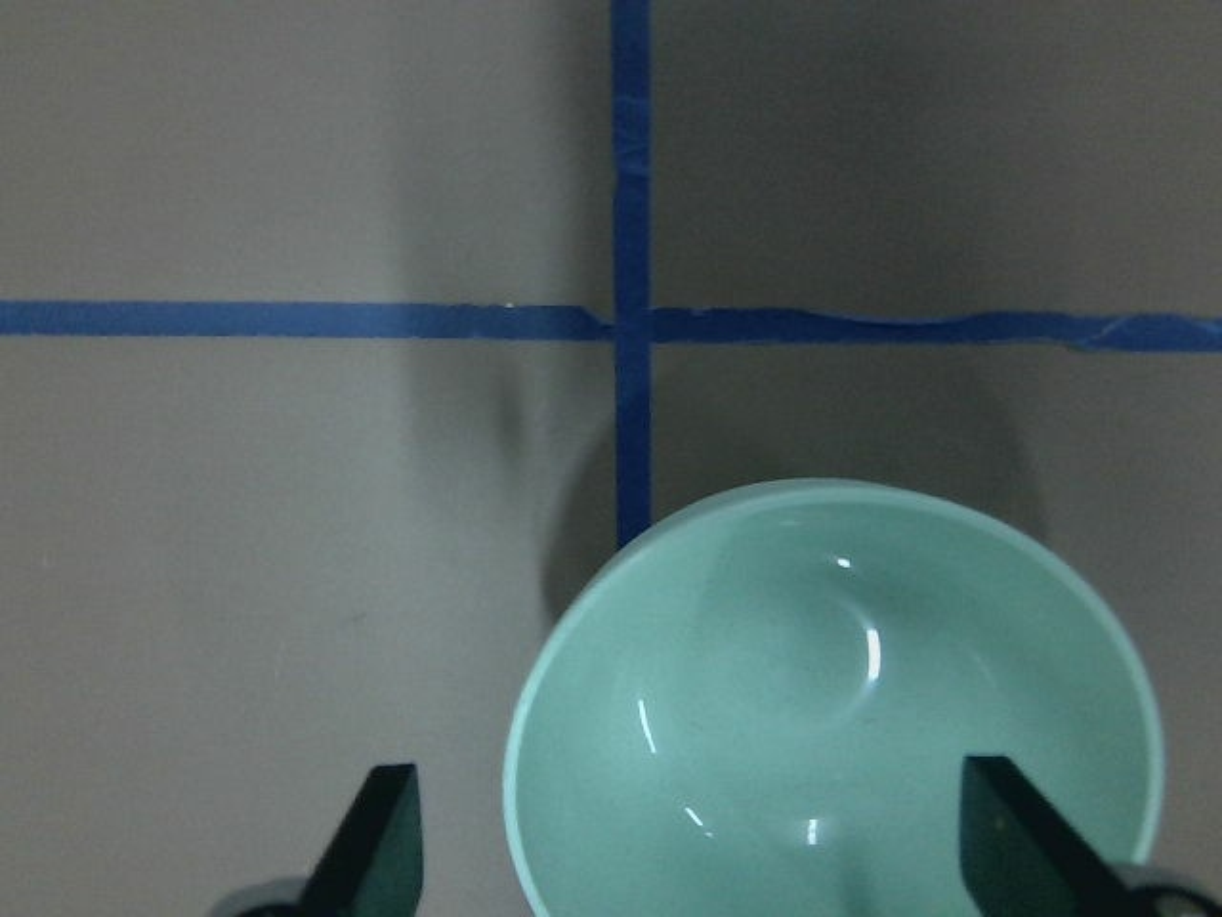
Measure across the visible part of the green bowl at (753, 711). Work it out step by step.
Real span ≈ 13.6 cm
Opposite edges: (520, 699), (1154, 699)
Apparent span = 1154 − 520 = 634 px
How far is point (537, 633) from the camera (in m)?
0.267
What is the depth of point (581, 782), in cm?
22.7
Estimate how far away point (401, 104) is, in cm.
23.2
